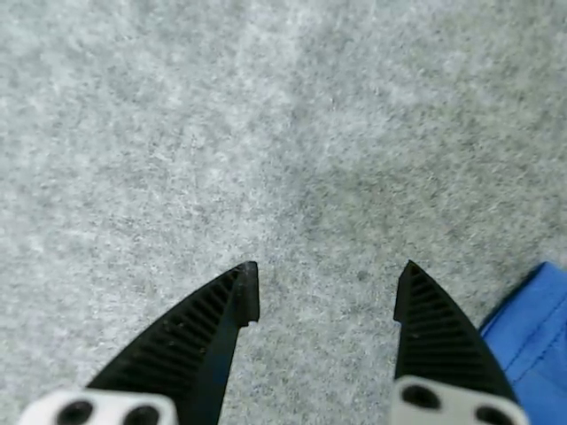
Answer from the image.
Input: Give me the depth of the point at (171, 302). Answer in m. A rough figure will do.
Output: 0.16
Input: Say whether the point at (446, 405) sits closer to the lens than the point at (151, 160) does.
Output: Yes
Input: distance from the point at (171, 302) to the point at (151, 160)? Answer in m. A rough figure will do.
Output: 0.05
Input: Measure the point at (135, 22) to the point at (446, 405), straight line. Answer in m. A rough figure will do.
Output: 0.13
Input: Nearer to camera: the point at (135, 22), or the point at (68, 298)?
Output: point at (135, 22)
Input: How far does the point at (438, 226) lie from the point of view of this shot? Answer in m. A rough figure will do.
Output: 0.15
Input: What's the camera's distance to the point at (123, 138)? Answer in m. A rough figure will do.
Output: 0.14
